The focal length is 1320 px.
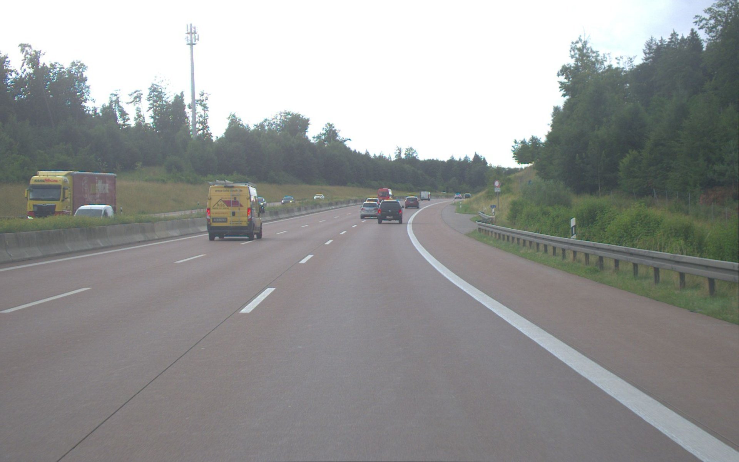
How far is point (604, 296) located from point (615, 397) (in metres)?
12.7

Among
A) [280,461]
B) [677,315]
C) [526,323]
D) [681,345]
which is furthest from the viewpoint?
[677,315]

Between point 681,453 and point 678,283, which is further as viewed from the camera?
point 678,283

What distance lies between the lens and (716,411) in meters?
10.0

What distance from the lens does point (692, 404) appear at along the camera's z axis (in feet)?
33.9

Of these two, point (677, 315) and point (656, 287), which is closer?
point (677, 315)

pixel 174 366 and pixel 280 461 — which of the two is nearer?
pixel 280 461

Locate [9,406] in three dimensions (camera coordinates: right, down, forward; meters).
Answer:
(-2.74, 1.37, 10.10)

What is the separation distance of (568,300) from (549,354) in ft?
26.9

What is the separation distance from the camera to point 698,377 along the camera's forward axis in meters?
12.1

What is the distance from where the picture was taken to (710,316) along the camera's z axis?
18.9m

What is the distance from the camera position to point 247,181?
58.1 meters

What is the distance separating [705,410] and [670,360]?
134 inches

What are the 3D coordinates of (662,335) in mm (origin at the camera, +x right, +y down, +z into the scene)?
(3596, 1321, 16055)

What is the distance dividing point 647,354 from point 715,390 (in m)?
2.75

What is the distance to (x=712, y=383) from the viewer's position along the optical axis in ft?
38.4

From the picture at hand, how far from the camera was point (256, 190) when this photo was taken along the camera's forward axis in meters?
57.1

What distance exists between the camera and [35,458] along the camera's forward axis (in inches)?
315

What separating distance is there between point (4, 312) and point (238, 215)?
125 ft

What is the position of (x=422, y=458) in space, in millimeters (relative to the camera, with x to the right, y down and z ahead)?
(342, 1414, 8072)

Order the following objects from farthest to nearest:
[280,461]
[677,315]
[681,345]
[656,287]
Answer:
[656,287] > [677,315] > [681,345] > [280,461]

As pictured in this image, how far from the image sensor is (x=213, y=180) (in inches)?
2242

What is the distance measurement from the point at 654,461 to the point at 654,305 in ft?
43.4
